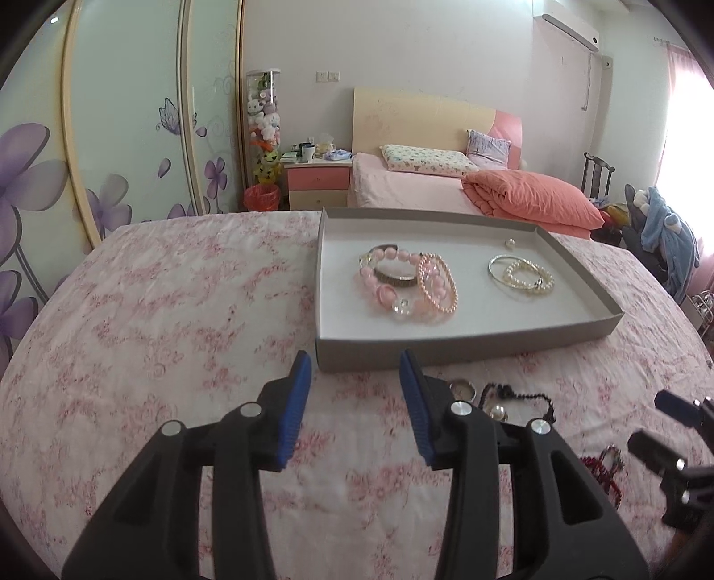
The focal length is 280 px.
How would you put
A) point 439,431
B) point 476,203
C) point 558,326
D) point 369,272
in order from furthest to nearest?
1. point 476,203
2. point 369,272
3. point 558,326
4. point 439,431

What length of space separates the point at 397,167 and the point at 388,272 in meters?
1.566

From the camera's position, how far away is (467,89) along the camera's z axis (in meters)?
1.654

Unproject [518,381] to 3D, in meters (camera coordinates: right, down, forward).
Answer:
(0.127, 0.071, 0.179)

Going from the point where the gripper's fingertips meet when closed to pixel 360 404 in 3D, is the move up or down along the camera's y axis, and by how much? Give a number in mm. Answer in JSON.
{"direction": "down", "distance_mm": 39}

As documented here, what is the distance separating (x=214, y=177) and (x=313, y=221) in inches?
60.32

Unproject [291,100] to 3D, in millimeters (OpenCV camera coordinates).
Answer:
(-496, -1460, 1693)

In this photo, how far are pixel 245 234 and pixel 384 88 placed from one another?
2019 millimetres

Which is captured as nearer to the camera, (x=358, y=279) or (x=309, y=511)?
(x=309, y=511)

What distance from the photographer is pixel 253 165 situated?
186.3 cm

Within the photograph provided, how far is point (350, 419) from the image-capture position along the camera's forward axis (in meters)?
0.158

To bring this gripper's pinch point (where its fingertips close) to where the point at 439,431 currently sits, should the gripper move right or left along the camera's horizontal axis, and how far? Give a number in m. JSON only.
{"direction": "right", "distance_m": 0.025}

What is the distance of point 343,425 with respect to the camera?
0.154 meters

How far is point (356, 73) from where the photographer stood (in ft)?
5.227

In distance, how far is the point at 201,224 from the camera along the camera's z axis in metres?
0.360

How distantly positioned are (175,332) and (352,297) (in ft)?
0.535

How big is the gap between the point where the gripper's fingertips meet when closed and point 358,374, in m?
0.060

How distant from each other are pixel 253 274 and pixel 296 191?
5.731 ft

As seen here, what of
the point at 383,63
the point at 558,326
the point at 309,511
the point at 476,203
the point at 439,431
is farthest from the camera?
the point at 383,63

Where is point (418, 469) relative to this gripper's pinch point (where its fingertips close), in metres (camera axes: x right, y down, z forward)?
(0.037, 0.069, 0.002)

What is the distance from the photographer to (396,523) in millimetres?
106

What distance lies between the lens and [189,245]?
0.312 metres

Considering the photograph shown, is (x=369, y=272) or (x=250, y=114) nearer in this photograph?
(x=369, y=272)

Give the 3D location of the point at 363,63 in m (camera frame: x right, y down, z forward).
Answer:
(0.054, -1.714, 1.535)

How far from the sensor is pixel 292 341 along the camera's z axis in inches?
8.03

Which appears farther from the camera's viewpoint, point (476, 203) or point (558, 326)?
point (476, 203)

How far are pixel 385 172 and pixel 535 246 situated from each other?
1421 millimetres
